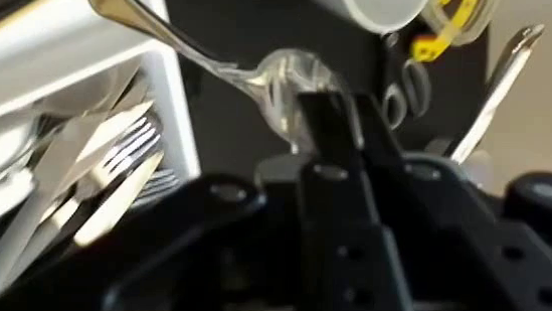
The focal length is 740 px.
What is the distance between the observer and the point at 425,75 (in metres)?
0.786

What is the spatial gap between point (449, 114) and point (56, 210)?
21.49 inches

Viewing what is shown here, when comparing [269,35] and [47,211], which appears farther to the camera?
[269,35]

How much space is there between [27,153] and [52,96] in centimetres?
3.9

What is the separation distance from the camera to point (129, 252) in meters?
0.105

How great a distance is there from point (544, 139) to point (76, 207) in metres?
0.789

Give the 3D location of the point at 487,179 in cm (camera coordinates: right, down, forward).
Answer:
(24.1, 2.5, 88.3)

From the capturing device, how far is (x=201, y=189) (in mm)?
121

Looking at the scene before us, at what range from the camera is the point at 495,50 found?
0.934 metres

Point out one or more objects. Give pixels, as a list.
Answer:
- metal utensil [129, 7]

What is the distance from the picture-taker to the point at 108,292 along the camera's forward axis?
97 millimetres

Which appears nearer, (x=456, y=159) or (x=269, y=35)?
(x=269, y=35)

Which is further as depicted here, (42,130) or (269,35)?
(269,35)

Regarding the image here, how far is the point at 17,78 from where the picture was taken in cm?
41.6

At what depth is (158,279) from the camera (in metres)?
0.104

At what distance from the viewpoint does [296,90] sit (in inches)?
7.57

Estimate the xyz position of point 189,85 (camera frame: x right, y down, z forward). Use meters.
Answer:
(-0.066, -0.054, 0.556)

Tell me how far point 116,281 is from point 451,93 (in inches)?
31.89
